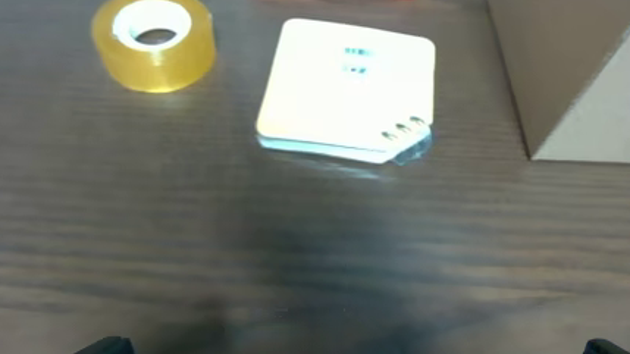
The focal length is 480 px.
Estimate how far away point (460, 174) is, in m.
0.230
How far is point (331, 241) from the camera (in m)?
0.205
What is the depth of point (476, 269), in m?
0.206
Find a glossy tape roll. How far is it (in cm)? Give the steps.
Pixel: (154, 62)
Edge pixels: (94, 40), (213, 40)
Span in the image = 213 - 94 = 119 px
Real span: about 5.4 cm
Depth = focal length * real span / span in the image = 480 * 5.4 / 119 = 21.8 cm
